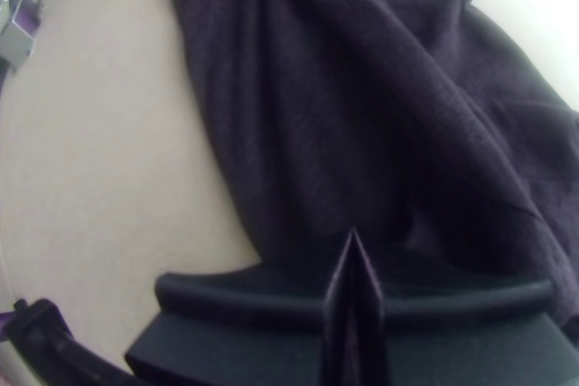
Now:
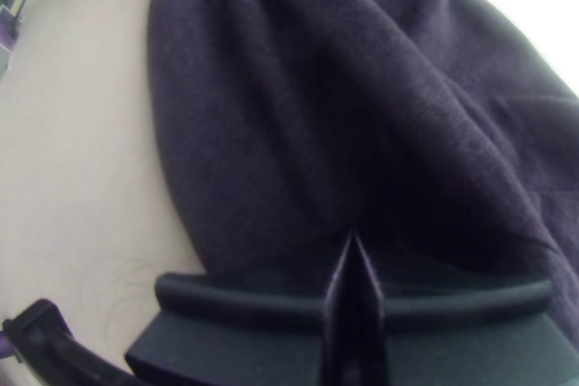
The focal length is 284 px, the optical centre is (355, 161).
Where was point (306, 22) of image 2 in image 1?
[348, 35]
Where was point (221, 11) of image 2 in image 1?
[266, 17]
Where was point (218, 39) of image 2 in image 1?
[264, 41]
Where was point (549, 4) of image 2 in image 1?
[548, 20]
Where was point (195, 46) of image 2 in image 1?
[243, 46]
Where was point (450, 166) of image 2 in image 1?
[460, 151]
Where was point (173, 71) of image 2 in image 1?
[224, 66]
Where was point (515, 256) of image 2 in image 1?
[507, 219]
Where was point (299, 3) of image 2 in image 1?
[342, 18]
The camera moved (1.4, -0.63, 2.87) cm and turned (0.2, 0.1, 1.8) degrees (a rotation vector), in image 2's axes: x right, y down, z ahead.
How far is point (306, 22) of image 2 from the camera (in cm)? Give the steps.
Same point in image 1: (348, 35)
Lens distortion: too large to triangulate
Depth ≈ 10.4 cm
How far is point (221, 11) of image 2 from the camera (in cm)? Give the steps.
Same point in image 1: (266, 17)
Lens distortion: too large to triangulate
Depth ≈ 12.5 cm
